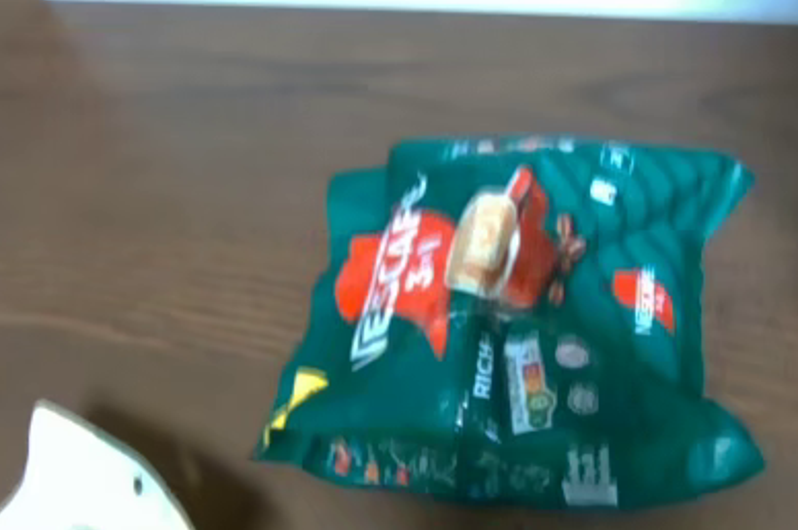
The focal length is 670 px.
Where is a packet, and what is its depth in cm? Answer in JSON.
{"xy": [490, 385], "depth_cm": 28.1}
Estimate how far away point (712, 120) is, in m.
0.47
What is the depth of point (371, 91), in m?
0.51
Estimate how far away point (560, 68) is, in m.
0.51
